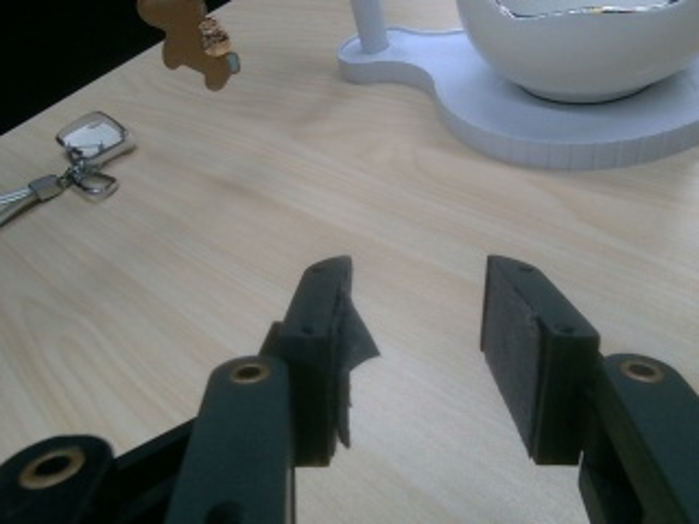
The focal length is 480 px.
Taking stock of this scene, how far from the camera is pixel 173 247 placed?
0.267m

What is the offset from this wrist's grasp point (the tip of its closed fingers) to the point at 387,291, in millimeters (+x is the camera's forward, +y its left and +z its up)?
(97, -2, -6)

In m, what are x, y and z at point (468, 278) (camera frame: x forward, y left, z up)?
(0.202, -0.051, -0.007)

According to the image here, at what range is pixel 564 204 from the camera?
0.216 metres

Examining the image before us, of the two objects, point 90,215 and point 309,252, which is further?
point 90,215

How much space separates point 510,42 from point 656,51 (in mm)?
61

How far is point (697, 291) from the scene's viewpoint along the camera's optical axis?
0.171 m

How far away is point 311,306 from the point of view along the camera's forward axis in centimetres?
8.1

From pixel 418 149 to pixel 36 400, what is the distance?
226mm

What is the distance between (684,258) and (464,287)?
0.088 m

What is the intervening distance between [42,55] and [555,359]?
0.548m

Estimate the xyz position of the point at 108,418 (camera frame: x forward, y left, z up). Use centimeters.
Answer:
(20.2, 10.0, -6.5)

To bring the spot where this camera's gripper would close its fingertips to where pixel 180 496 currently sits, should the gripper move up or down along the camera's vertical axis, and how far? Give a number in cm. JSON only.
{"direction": "down", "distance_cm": 1.7}

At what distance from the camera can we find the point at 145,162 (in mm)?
339

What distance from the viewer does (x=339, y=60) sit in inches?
13.69

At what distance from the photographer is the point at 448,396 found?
16.9 cm

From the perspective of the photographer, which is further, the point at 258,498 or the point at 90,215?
the point at 90,215

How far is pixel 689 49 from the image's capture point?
196 millimetres

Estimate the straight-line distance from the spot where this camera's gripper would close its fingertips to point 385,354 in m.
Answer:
0.082

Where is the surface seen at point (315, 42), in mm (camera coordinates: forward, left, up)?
(408, 29, 189)

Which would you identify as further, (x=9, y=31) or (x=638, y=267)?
(x=9, y=31)

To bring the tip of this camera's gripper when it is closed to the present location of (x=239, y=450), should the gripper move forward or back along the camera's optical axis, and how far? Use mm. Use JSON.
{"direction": "back", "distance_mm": 58}

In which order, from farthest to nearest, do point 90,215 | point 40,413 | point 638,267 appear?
point 90,215
point 40,413
point 638,267

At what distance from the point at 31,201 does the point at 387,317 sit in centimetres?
27.6

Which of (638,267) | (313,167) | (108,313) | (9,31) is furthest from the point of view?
(9,31)

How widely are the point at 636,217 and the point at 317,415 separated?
188 millimetres

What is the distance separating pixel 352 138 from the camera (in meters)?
0.296
